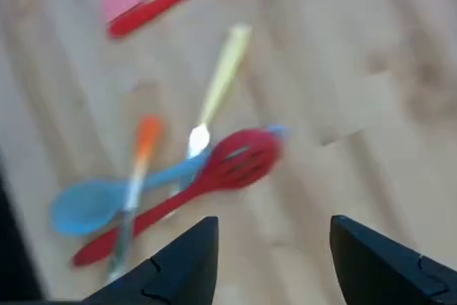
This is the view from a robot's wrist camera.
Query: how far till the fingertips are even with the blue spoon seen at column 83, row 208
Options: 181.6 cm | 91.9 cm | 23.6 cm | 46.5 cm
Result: 23.6 cm
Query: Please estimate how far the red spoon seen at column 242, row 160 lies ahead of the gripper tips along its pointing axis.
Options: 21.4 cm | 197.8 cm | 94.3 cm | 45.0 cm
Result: 21.4 cm
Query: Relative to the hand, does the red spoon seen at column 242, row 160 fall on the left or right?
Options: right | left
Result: left
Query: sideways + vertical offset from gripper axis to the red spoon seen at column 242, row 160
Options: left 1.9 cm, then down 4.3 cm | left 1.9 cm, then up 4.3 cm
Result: left 1.9 cm, then down 4.3 cm
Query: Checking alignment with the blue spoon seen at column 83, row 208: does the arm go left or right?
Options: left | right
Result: left
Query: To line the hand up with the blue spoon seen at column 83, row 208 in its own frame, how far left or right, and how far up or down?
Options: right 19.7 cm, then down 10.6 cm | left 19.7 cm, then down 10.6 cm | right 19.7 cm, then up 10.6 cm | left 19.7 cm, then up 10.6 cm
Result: left 19.7 cm, then down 10.6 cm
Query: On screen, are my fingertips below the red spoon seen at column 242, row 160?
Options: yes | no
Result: yes
